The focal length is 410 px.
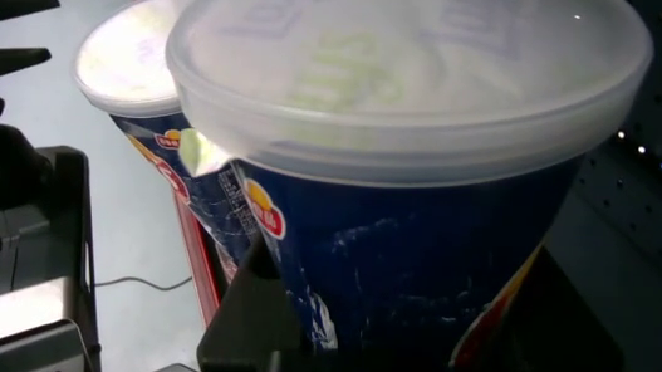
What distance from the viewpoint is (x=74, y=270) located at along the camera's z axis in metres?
0.460

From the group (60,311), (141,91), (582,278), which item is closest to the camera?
(141,91)

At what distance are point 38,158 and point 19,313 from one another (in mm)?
184

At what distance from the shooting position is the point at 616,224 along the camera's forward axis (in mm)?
310

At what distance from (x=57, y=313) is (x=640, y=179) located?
534mm

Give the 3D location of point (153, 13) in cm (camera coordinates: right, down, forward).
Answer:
(-6.6, -6.5, 15.5)

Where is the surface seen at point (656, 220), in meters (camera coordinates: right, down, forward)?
(0.232, 0.025, 0.282)

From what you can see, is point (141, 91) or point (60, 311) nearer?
point (141, 91)

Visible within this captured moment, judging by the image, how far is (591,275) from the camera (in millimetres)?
295

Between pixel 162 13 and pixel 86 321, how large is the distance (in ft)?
1.324

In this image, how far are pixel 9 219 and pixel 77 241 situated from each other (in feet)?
0.291

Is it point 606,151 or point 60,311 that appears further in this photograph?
point 60,311

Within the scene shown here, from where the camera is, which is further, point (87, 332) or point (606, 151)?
point (87, 332)

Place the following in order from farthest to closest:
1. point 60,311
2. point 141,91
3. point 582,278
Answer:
point 60,311
point 582,278
point 141,91

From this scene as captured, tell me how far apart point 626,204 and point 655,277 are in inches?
2.17

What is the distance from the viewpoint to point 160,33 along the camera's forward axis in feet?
0.485

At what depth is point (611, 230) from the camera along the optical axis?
313 mm

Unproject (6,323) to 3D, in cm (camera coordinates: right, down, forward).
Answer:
(-31.9, 13.5, 42.4)

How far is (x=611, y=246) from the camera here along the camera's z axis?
30.6cm

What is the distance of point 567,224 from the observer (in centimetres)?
32.3

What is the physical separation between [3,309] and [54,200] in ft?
0.436

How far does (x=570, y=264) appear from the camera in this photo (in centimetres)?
30.3

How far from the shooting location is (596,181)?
12.42 inches
